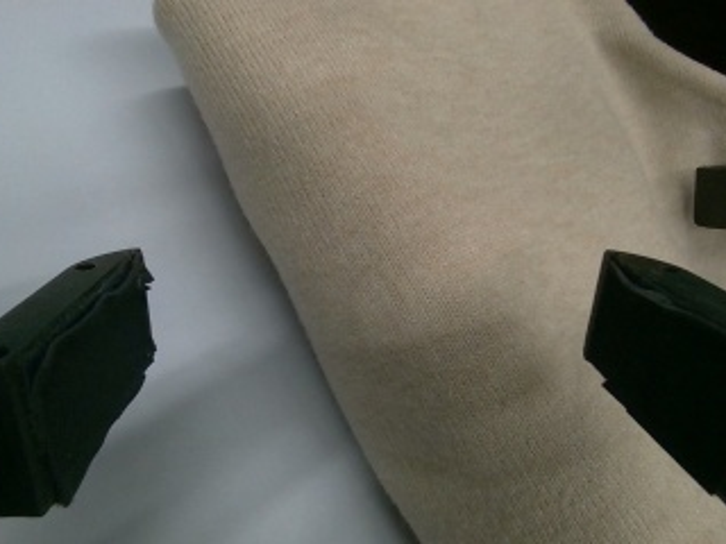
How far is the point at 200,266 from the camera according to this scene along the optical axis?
13.5 cm

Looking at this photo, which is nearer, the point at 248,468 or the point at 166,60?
the point at 248,468

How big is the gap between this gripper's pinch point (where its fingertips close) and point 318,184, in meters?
0.03

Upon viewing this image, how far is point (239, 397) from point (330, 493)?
34 mm

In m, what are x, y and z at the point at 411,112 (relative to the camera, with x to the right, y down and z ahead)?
(0.012, -0.041, 0.126)

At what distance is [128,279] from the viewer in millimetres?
83

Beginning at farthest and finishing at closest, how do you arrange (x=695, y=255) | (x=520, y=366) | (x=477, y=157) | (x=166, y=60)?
(x=695, y=255) → (x=166, y=60) → (x=477, y=157) → (x=520, y=366)

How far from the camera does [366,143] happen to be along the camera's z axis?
11.6 centimetres

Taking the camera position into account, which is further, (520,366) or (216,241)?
(216,241)

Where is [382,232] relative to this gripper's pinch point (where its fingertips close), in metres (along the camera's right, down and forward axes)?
(0.000, -0.011, 0.000)

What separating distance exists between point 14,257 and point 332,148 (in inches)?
3.12

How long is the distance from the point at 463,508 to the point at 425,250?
0.06 m

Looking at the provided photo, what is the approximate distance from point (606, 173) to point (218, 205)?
0.403ft

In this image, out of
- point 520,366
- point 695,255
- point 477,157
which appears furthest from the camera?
point 695,255

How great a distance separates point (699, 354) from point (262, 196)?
9.4 cm

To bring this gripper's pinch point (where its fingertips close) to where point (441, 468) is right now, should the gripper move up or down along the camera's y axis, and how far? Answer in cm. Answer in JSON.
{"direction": "down", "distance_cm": 4.2}

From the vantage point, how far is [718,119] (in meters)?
0.20

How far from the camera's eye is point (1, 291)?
4.23 inches

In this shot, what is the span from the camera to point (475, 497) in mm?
107

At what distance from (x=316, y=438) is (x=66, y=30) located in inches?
5.53

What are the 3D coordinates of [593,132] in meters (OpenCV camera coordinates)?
(0.078, -0.047, 0.170)

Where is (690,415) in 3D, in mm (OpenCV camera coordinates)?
(48, 21, 74)

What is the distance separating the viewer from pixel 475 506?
0.352ft

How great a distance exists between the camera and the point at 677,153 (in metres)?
0.20

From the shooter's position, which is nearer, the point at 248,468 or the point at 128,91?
the point at 248,468

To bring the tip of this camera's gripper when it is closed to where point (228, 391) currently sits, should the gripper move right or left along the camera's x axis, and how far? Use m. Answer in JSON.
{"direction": "left", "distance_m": 0.039}

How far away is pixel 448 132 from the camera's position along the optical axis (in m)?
0.13
